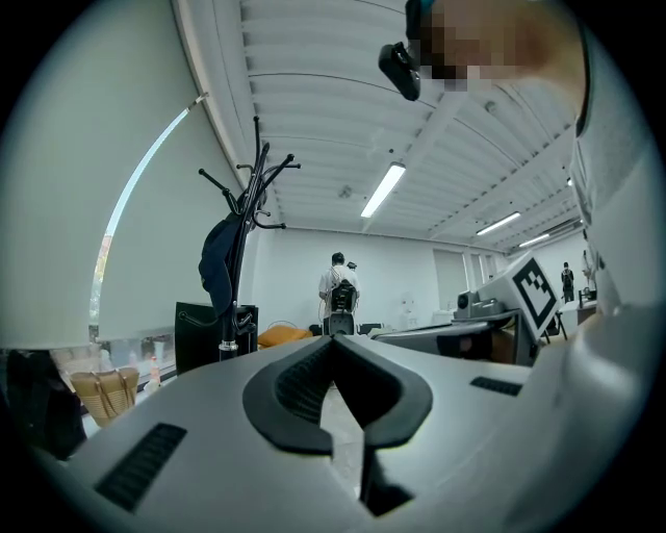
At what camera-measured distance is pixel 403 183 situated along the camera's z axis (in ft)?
7.111

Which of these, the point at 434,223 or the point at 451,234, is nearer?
the point at 434,223

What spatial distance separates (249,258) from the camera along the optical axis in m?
2.126

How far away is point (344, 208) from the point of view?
2939 millimetres

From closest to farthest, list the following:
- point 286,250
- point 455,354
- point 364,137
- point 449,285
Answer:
1. point 455,354
2. point 364,137
3. point 286,250
4. point 449,285

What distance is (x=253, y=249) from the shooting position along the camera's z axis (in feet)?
7.136

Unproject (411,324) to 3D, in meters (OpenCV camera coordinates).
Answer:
(1.775, 1.371, 3.115)

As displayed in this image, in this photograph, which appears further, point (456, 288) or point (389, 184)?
point (456, 288)

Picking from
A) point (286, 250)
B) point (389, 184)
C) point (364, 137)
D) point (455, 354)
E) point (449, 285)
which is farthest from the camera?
point (449, 285)

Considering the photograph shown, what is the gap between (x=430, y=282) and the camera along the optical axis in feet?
11.427

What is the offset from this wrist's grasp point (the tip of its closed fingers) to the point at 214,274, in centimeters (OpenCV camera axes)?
(-31.0, -2.2, 24.3)

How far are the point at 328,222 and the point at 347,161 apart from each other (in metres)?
1.635

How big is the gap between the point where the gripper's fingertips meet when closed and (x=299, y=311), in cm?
301.8

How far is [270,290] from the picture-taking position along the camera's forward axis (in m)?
2.924

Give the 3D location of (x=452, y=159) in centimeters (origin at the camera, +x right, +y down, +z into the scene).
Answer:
(162.5, -138.3, 157.1)

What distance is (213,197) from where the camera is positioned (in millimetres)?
1279

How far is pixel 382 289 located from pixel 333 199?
2.104 metres

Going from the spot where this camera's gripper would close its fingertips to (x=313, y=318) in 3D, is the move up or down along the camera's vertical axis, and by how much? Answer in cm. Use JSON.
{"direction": "down", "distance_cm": 102.7}

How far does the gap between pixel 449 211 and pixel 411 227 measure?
95.5 centimetres

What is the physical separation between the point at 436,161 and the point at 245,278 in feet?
10.164

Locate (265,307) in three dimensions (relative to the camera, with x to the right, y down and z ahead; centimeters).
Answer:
(-125.0, 86.7, 281.2)

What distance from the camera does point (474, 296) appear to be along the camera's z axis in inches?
5.02

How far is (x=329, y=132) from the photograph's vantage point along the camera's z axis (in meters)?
1.459

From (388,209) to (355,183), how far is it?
0.988 metres

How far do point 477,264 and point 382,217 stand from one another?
12.522 feet

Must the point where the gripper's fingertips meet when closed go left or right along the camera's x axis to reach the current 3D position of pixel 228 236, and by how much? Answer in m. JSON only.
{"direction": "left", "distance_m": 0.299}
